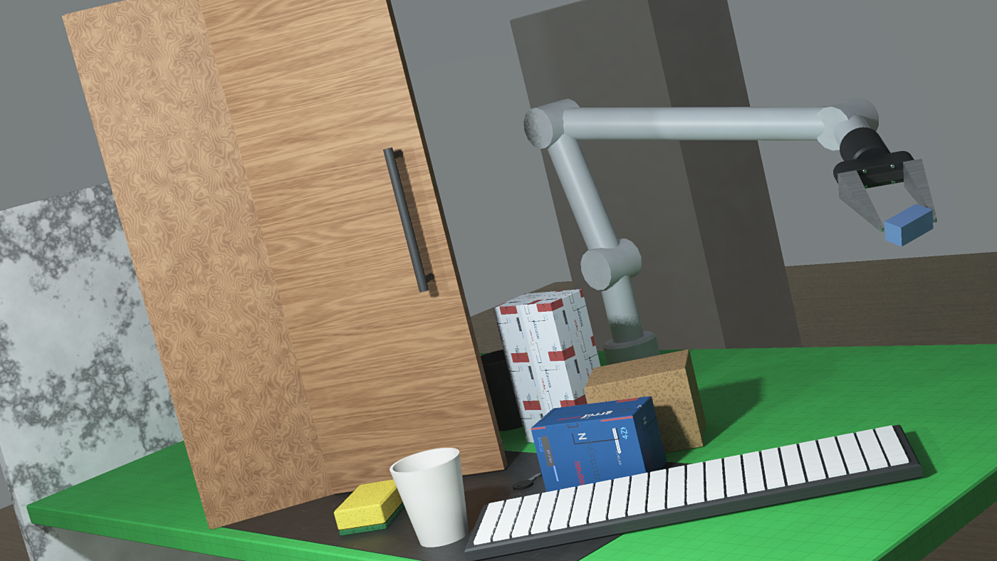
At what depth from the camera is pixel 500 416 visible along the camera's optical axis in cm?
183.8

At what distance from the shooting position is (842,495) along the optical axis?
4.352 ft

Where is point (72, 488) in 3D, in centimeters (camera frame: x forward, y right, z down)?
(212.6, -62.8, 30.6)

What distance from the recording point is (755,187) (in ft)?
14.664

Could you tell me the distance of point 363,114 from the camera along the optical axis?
161.5 cm

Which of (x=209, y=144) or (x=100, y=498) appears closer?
(x=209, y=144)

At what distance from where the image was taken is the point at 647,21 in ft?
13.765

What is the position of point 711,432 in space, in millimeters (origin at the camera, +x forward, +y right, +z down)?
(1618, 239, 171)

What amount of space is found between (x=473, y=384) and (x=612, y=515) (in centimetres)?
32.8

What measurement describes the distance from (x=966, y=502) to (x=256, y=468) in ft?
2.749

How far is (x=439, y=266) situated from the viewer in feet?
5.343

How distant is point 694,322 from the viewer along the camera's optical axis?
14.418 ft

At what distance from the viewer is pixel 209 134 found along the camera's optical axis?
1.671 meters

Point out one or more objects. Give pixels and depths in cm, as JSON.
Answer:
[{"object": "key", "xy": [525, 483], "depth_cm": 158.8}, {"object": "box", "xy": [547, 352], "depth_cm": 169.7}]

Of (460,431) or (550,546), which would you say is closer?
(550,546)

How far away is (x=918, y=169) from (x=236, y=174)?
2.647ft

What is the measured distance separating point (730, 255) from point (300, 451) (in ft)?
9.234

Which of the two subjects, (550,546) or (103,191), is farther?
(103,191)
